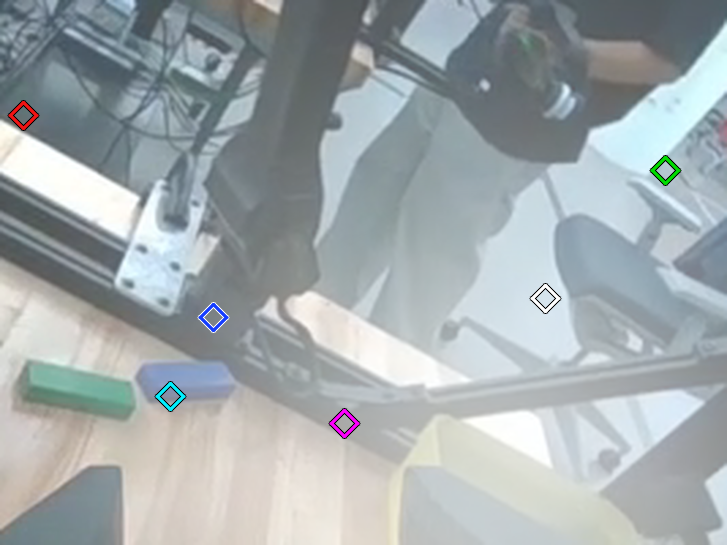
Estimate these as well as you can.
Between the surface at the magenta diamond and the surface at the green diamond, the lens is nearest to the surface at the magenta diamond.
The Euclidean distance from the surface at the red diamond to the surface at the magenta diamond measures 5.8 feet.
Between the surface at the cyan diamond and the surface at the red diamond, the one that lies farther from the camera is the surface at the red diamond.
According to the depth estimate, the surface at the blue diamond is 2.1 feet from the camera.
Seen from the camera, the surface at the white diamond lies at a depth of 11.1 feet.
